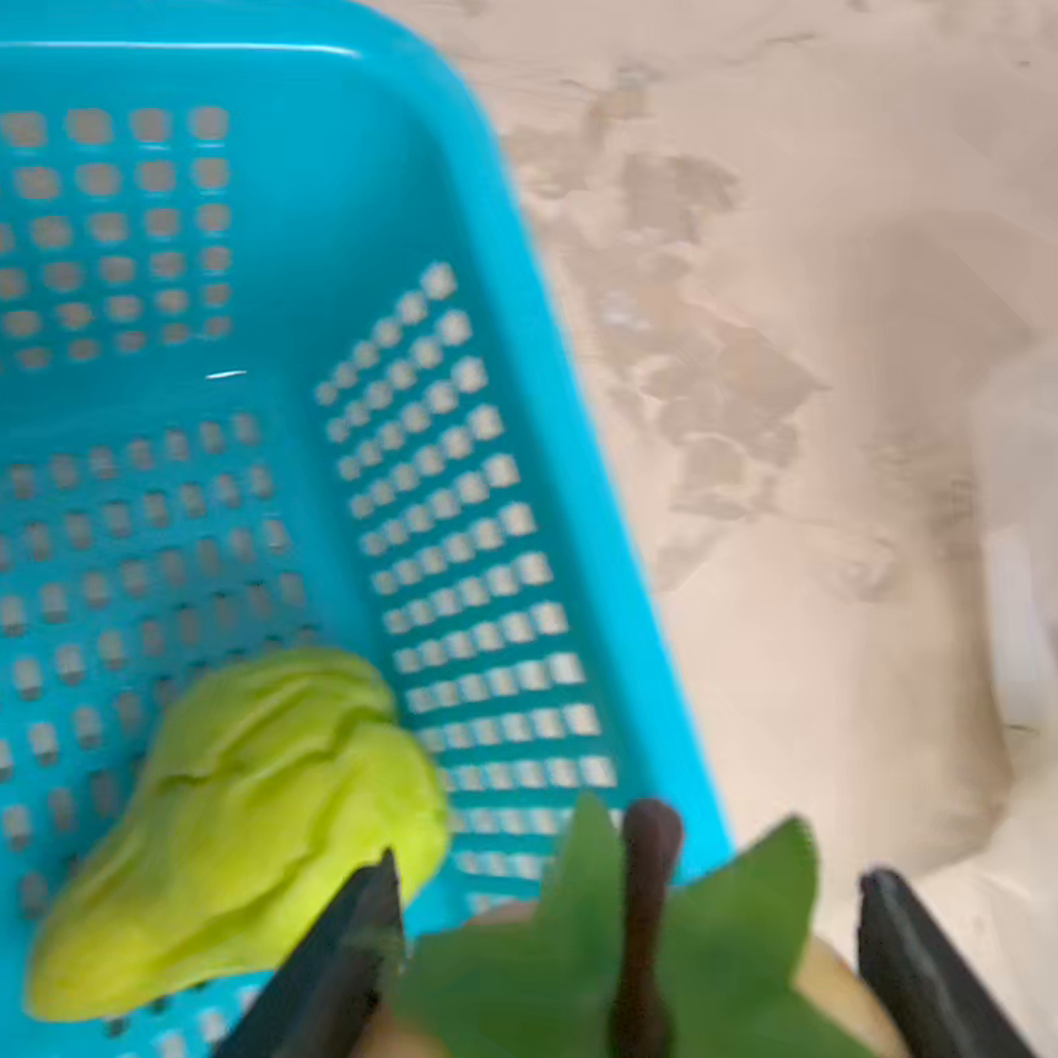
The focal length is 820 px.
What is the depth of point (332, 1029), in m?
0.069
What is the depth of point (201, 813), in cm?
16.6
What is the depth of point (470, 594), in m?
0.201
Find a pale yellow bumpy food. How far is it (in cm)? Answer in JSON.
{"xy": [287, 783], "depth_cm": 16.7}
